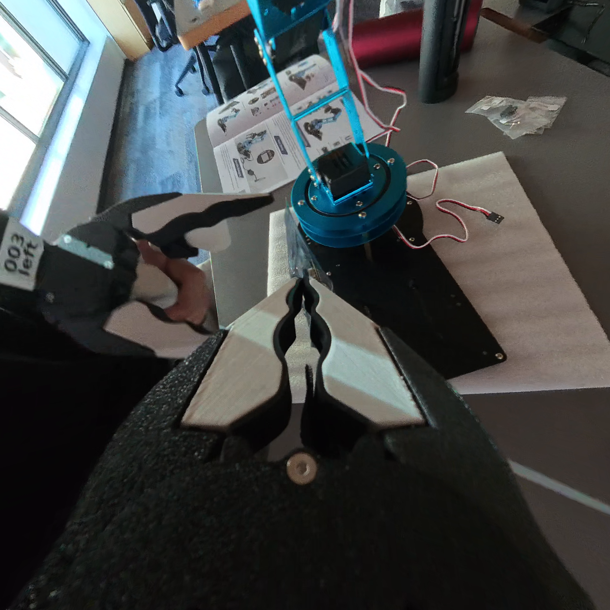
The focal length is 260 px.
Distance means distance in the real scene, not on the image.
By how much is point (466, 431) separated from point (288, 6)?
236mm

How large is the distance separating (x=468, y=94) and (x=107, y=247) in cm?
51.4

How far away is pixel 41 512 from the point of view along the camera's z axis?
213mm

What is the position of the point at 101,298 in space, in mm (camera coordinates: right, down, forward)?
(-133, -4, 167)

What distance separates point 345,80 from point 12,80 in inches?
135.57

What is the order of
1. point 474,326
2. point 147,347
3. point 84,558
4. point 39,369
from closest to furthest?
point 84,558
point 147,347
point 474,326
point 39,369

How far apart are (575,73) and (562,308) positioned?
352 mm

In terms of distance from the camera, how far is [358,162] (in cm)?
23.8

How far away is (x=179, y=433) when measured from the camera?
62 millimetres

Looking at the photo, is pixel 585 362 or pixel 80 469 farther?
pixel 80 469

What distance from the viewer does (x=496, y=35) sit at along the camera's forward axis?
0.418 m

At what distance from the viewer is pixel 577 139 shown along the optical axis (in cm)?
29.9

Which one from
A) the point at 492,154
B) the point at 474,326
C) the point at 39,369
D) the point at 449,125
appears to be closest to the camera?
the point at 474,326

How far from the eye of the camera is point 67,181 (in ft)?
5.917

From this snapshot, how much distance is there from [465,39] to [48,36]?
4.336 m

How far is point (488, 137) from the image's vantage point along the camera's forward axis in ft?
1.113

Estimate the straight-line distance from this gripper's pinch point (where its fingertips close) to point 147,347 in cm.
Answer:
10.4

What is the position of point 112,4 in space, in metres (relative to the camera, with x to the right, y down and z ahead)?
(-2.266, -3.534, 3.014)

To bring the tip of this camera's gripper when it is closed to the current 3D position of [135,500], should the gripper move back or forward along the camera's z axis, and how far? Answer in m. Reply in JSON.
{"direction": "back", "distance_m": 0.102}

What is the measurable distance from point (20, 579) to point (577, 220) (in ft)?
1.913

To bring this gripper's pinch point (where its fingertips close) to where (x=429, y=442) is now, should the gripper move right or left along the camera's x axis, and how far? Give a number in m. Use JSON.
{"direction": "right", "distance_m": 0.030}

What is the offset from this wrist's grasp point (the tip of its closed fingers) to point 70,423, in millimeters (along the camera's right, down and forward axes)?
(-240, 137, 110)

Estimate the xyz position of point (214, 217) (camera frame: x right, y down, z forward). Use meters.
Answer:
(-0.066, -0.064, 0.187)

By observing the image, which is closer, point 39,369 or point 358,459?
point 358,459

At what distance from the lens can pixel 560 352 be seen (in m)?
0.219

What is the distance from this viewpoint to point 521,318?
238 millimetres
